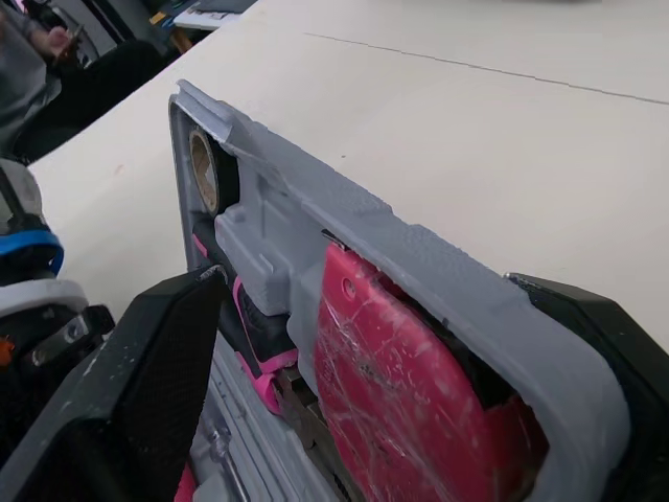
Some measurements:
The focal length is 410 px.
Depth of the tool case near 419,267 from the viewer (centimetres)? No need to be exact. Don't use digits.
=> Seven centimetres
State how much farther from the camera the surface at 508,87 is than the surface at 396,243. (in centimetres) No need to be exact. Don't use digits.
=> Twenty-one centimetres
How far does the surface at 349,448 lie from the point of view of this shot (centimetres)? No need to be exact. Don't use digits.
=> Ten centimetres
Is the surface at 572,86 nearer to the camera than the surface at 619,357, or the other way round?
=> The surface at 619,357
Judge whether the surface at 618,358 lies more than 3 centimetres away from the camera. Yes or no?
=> Yes
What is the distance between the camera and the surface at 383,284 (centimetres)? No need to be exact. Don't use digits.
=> Seven centimetres
